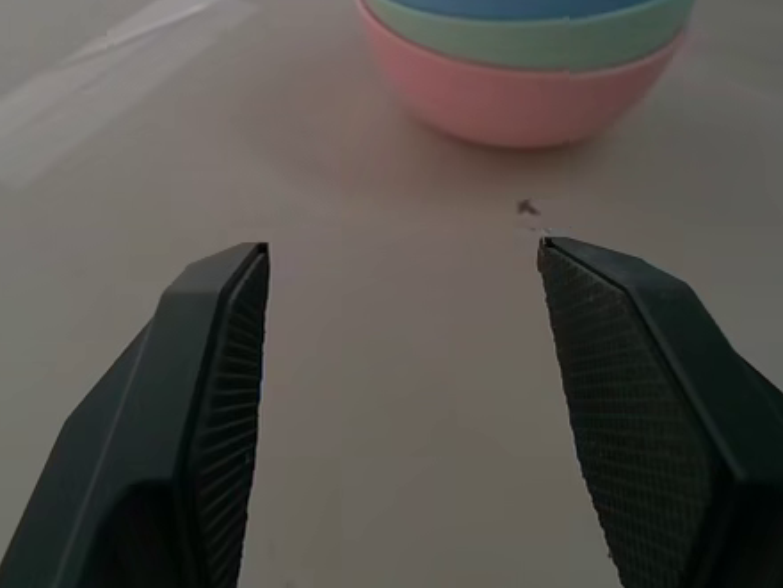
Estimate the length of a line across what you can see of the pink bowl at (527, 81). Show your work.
Real size: about 10.2 cm
Edges: (380, 63), (643, 96)
Apparent size = sqrt((643 - 380)^2 + (96 - 63)^2) = 265 px
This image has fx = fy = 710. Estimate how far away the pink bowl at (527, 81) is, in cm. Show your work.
Distance from the camera = focal length * real size / apparent size = 710 * 10.2 / 265 = 27.3 cm
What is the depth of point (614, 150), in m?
0.296
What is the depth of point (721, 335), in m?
0.069
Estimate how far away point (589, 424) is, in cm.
8.5
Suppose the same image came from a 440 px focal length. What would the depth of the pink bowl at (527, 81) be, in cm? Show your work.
Distance from the camera = focal length * real size / apparent size = 440 * 10.2 / 265 = 16.9 cm
